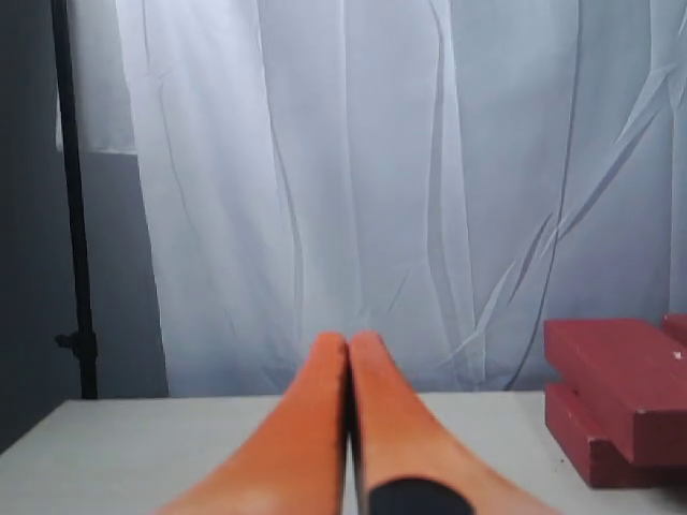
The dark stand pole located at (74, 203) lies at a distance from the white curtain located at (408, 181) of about 460 mm.
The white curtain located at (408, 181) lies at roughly 695 mm from the camera.
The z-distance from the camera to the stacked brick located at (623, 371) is 516 mm.
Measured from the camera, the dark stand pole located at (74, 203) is 737 mm away.
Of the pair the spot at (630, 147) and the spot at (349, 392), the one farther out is the spot at (630, 147).
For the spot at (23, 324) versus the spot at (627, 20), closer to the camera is the spot at (627, 20).
